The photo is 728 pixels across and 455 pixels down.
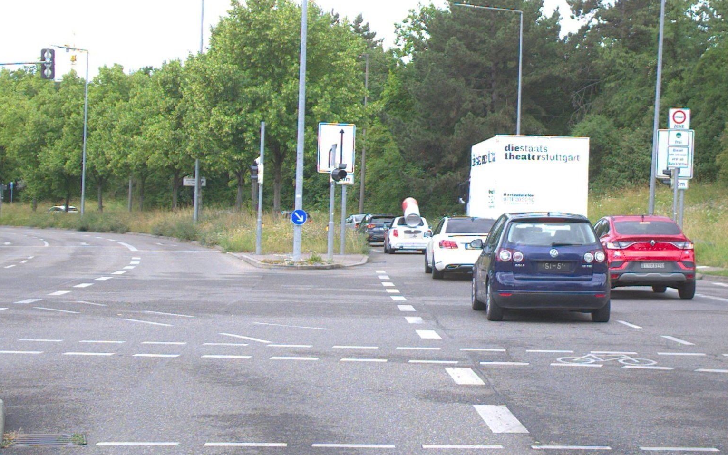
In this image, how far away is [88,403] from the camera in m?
12.2

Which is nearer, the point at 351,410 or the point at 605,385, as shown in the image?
the point at 351,410

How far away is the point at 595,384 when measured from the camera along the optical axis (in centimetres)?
1419

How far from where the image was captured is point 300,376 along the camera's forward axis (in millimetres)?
14639

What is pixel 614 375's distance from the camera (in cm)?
1509

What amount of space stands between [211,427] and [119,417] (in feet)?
2.75

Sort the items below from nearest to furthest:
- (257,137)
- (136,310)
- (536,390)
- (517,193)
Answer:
(536,390) < (136,310) < (517,193) < (257,137)

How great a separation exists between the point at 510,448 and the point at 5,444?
316cm

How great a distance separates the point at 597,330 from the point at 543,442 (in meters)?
11.4

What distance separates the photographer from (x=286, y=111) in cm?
6082

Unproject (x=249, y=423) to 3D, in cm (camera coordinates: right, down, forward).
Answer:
(-79, 134, 1122)

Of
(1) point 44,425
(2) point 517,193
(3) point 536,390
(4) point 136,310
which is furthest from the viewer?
(2) point 517,193

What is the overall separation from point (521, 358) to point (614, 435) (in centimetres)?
556

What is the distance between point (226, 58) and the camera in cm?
6422

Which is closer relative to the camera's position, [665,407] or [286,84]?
[665,407]

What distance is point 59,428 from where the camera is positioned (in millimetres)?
10925

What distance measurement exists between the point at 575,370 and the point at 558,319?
8.18 meters

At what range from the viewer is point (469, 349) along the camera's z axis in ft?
58.9

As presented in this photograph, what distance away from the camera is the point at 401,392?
1333 centimetres

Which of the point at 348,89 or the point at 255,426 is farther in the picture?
the point at 348,89

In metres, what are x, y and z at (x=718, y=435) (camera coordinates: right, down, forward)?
(2.42, 1.41, 11.13)

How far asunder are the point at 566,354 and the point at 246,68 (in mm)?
44794

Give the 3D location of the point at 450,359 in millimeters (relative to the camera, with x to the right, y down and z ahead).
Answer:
(886, 1335, 16632)
